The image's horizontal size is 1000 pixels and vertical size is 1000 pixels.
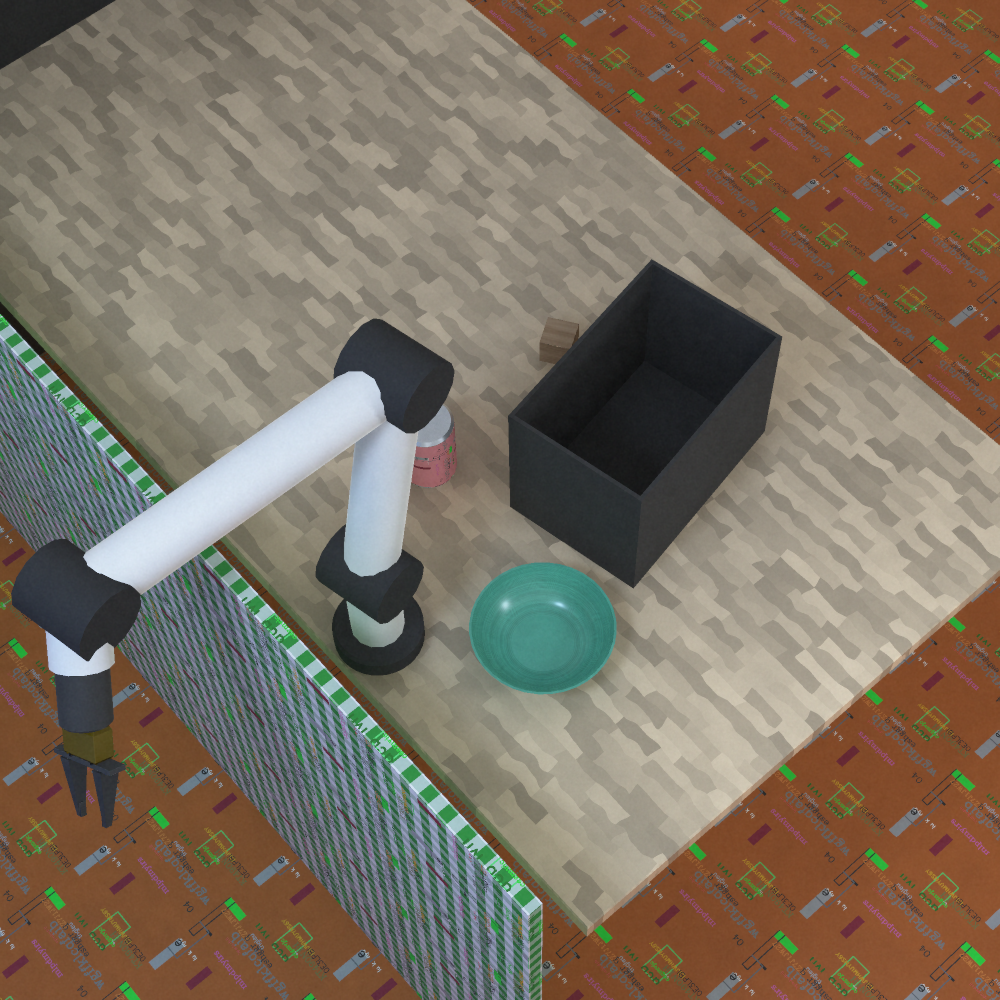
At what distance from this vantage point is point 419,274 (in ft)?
9.052

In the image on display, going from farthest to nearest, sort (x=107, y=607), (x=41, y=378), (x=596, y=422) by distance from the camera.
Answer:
(x=596, y=422)
(x=41, y=378)
(x=107, y=607)

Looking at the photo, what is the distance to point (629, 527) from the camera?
7.805ft

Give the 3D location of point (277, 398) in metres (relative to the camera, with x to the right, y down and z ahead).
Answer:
(-0.303, -0.138, 2.656)

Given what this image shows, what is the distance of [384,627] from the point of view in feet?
7.814

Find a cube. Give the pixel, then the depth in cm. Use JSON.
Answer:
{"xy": [557, 339], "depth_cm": 264.4}

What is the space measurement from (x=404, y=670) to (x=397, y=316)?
0.547 metres

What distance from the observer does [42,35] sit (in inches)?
117.44

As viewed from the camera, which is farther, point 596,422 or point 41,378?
point 596,422

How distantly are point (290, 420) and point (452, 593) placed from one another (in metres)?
0.541

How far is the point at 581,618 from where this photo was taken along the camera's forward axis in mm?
2466

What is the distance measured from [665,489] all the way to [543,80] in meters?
0.856

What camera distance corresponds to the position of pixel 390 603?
2.298 metres

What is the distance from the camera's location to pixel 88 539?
109.43 inches

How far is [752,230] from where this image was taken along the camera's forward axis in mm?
3626

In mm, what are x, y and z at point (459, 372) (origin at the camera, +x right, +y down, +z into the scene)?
(-56, -175, 2673)

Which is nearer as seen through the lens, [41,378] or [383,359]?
[383,359]

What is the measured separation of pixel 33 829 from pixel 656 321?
128.9 cm
